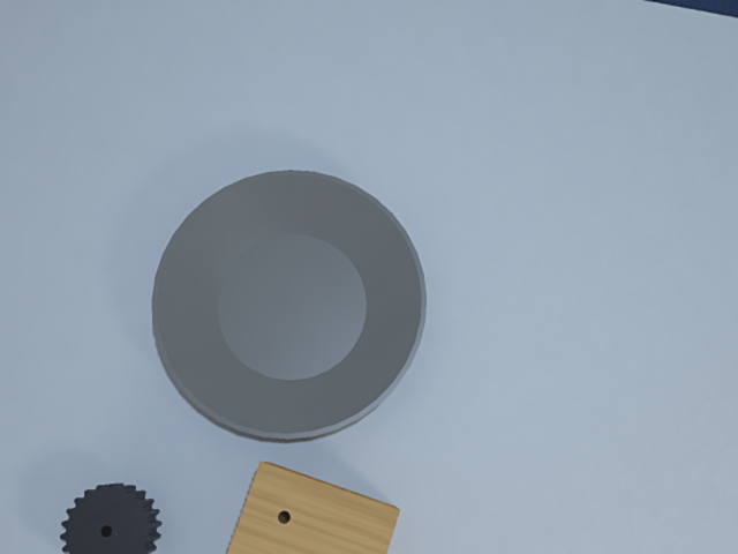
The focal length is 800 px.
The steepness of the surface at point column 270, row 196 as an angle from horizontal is 33 degrees.
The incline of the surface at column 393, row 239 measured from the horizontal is 33 degrees.
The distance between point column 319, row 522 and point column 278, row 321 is 126 mm.
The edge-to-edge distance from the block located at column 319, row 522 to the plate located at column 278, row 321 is 13 mm.
